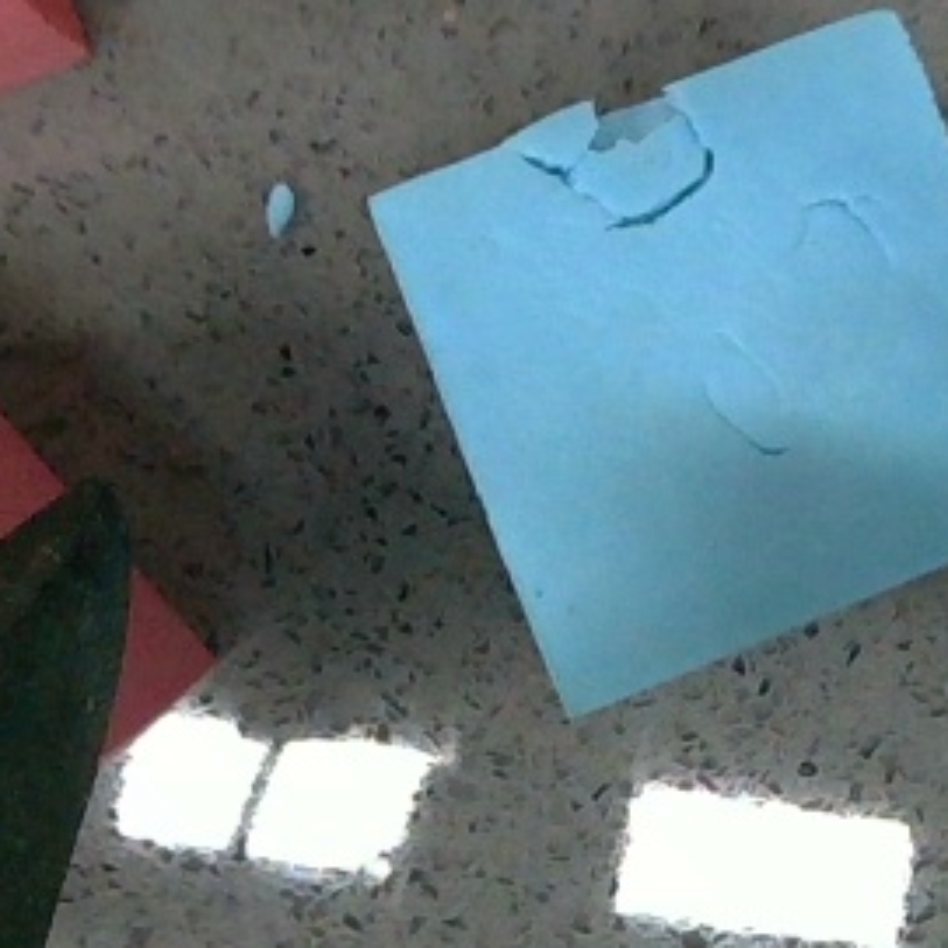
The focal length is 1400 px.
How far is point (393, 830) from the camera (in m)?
0.192
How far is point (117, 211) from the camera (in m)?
0.200
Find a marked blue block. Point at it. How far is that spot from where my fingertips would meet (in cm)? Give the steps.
Where the fingertips would meet: at (693, 577), depth ≈ 10.2 cm
Marked blue block: at (750, 383), depth ≈ 14.4 cm
Forward = object depth − fingertip depth = 14.4 − 10.2 = 4.2 cm
Right of the fingertips ≈ 0.9 cm
Down from the fingertips ≈ -1.1 cm
Total distance = √(forward² + right² + down²) = √(4.2² + 0.9² + (-1.1)²) = 4.4 cm
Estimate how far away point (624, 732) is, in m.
0.196
